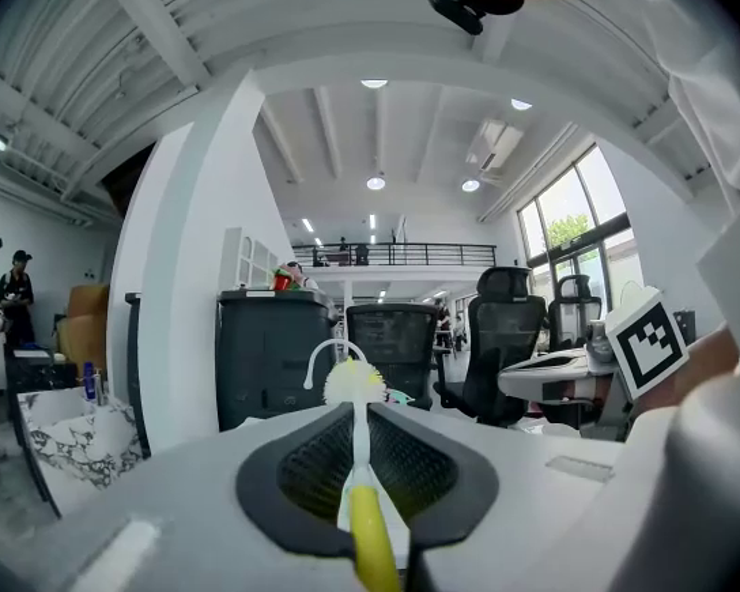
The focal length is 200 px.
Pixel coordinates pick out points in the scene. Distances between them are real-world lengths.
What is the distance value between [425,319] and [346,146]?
571.9 cm

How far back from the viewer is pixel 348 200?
233.43 inches

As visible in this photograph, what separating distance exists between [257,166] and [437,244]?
5.207 meters

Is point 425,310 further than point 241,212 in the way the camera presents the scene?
No

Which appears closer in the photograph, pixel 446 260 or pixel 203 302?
pixel 203 302

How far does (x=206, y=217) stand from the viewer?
658 mm

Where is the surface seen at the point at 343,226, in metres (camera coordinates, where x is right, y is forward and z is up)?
(-0.820, 6.262, 2.197)

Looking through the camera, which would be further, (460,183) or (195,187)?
(460,183)

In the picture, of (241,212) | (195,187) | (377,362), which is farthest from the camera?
(241,212)

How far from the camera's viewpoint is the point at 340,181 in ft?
19.048

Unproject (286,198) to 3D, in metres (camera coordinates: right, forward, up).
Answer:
(-2.591, 5.813, 3.109)

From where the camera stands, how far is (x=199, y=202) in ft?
1.997

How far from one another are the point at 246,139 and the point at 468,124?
5172mm

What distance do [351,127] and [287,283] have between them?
5.360 m

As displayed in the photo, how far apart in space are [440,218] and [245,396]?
6.804 metres

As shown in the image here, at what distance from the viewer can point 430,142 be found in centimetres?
440.3

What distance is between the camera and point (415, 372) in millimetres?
1110

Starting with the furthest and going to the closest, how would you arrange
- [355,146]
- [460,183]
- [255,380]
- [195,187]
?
[460,183] > [355,146] > [255,380] > [195,187]

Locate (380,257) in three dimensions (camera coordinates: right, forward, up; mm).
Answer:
(322, 6345, 1191)

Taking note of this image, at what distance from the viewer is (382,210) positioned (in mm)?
6042

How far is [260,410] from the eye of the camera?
0.747 metres

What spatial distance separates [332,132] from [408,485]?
599.1 centimetres

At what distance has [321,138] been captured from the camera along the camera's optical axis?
4477mm
